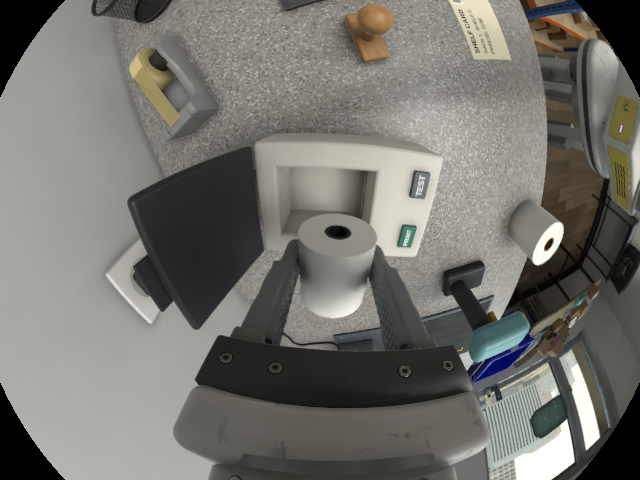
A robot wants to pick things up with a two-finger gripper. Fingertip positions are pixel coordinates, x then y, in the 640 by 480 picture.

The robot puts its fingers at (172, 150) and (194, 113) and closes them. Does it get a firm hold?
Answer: No

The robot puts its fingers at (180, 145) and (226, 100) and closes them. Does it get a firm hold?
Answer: No

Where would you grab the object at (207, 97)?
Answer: [[163, 123], [208, 76]]

